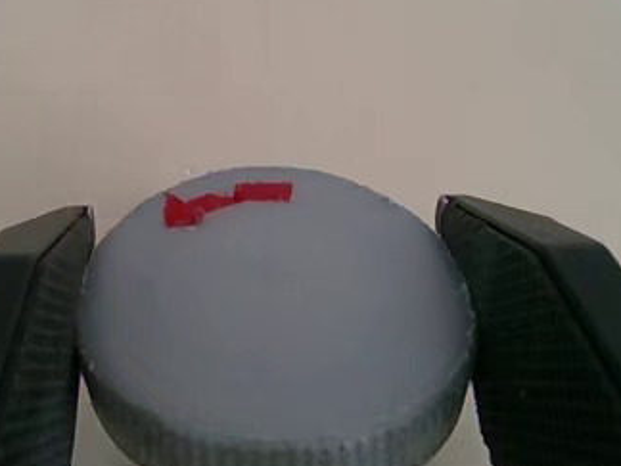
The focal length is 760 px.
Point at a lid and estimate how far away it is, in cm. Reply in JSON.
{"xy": [273, 326], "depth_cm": 8.0}
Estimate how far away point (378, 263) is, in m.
0.088
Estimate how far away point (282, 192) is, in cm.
9.8
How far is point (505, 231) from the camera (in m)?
0.081
